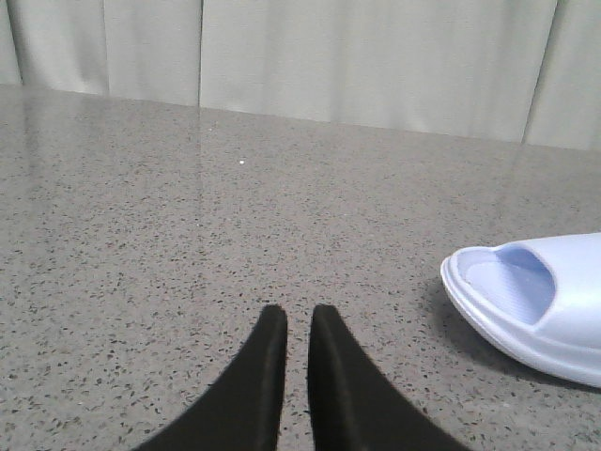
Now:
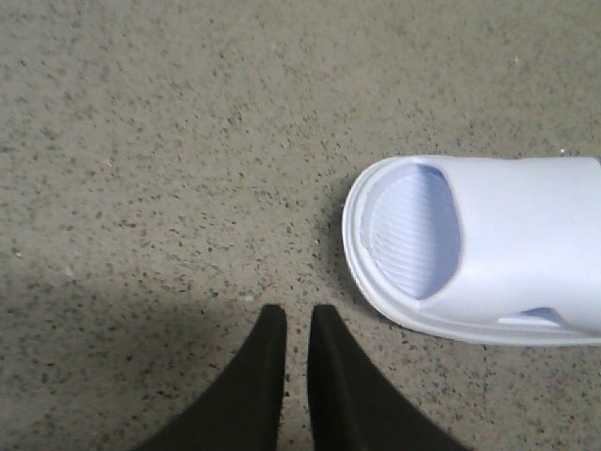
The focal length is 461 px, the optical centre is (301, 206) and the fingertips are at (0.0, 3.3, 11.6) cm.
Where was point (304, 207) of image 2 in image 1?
[405, 294]
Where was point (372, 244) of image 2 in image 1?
[472, 283]
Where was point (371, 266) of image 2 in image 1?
[478, 296]
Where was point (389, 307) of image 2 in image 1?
[506, 335]
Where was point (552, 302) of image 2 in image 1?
out of view
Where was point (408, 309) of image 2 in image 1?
[523, 333]
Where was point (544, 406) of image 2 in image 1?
out of view
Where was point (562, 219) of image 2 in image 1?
out of view
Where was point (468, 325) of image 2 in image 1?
[592, 352]
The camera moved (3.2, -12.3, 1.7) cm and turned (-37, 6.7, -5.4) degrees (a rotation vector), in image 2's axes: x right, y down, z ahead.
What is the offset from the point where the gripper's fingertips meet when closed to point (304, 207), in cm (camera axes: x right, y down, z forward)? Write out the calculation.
Match in image 1: (405, 294)
Lens distortion: small
With the camera's turn undone = (405, 294) rotated by (37, -6.7, 5.4) degrees = (360, -11)
Shift in y = -11 - 207 = -218 px
Pixels from centre = -11 - 206 = -217 px
Depth = (focal length * move down - pixels from centre * move ahead) / shift = (461 * (-12.3) - (-217) * 1.7) / (-218) = (-5670.3 - (-368.9)) / (-218) = -5301.4 / (-218) = 24.3 cm
Right of the camera = (x - centre x) * depth / focal length = (304 - 301) * 24.3 / 461 = 0.2 cm
Down from the camera = (y - centre y) * depth / focal length = (207 - 206) * 24.3 / 461 = 0.1 cm
From the fingertips = (right, down, depth) - fingertips = (0.2, 0.1, 24.3) - (0.0, 3.3, 11.6) = (0.2, -3.2, 12.7) cm
Would the fingertips close on that exact spot? no
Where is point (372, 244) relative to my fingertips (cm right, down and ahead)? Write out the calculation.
Match in image 1: (472, 283)
Lens distortion: small
With the camera's turn undone = (472, 283) rotated by (37, -6.7, 5.4) degrees = (432, -16)
Shift in y = -16 - 244 = -260 px
Pixels from centre = -16 - 206 = -222 px
Depth = (focal length * move down - pixels from centre * move ahead) / shift = (461 * (-12.3) - (-222) * 1.7) / (-260) = (-5670.3 - (-377.4)) / (-260) = -5292.9 / (-260) = 20.4 cm
Right of the camera = (x - centre x) * depth / focal length = (372 - 301) * 20.4 / 461 = 3.1 cm
Down from the camera = (y - centre y) * depth / focal length = (244 - 206) * 20.4 / 461 = 1.7 cm
From the fingertips = (right, down, depth) - fingertips = (3.1, 1.7, 20.4) - (0.0, 3.3, 11.6) = (3.1, -1.6, 8.8) cm
Would the fingertips close on that exact spot? no
